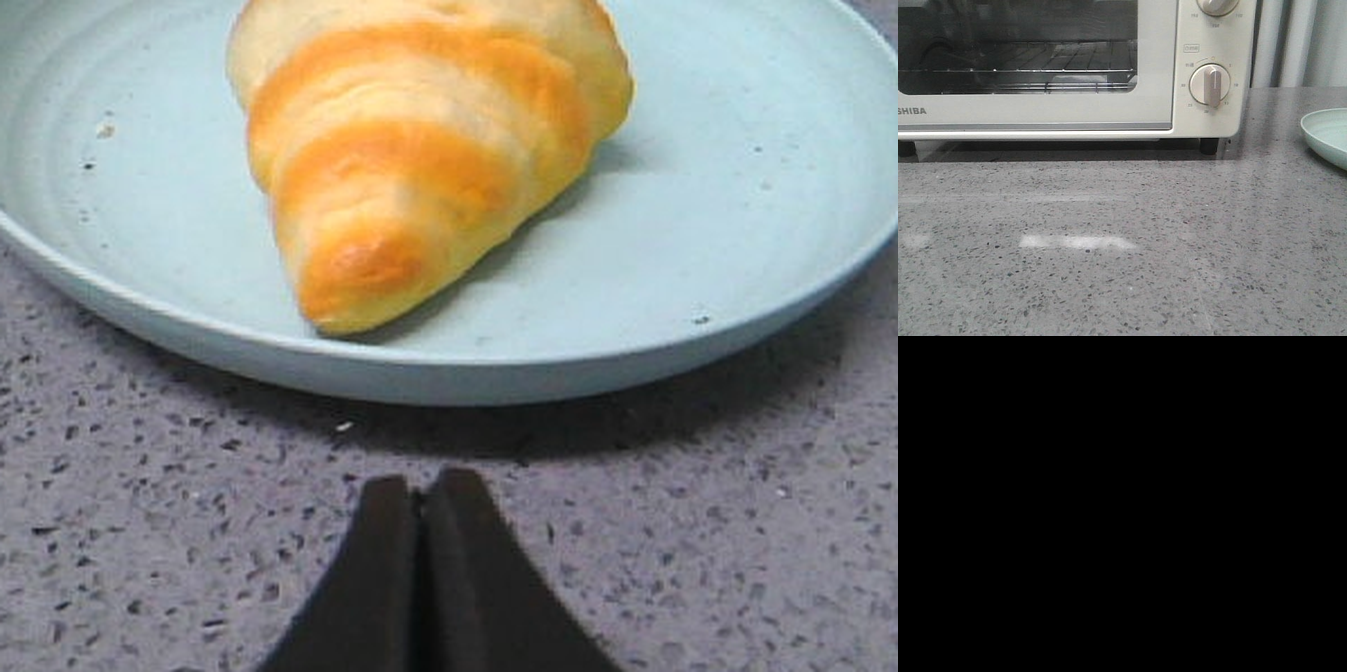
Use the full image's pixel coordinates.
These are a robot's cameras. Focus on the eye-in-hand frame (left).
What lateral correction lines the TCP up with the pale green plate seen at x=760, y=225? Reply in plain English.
About 70 millimetres to the right.
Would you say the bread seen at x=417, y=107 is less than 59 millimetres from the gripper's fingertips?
no
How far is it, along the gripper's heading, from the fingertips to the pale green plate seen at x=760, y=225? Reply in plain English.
I'd say 118 millimetres.
